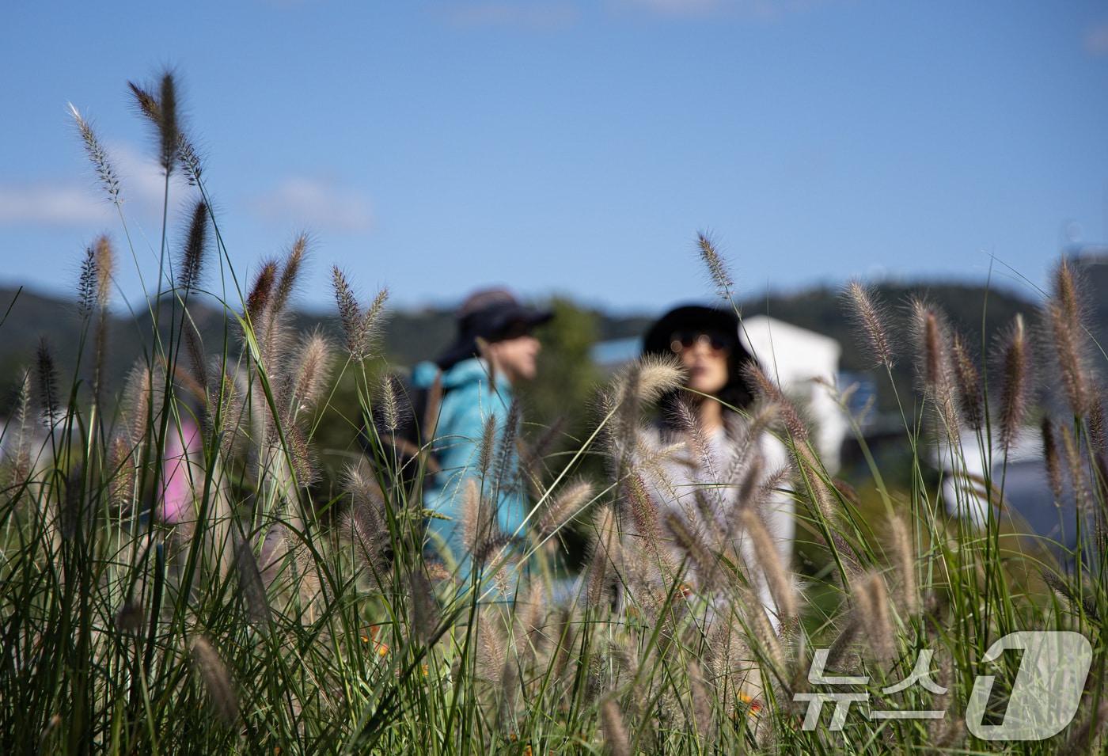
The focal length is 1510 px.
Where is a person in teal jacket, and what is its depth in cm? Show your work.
Location: (472, 415)
Edge pixels: (459, 579), (496, 288)
Apparent size = √((496 − 459)² + (579 − 288)²) = 293 px
Real size ≈ 76.2 cm
Depth = focal length × real size / apparent size = 1510 × 76.2 / 293 = 392.7 cm
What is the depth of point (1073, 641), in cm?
208.2
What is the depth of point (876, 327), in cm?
231.4
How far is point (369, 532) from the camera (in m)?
2.257
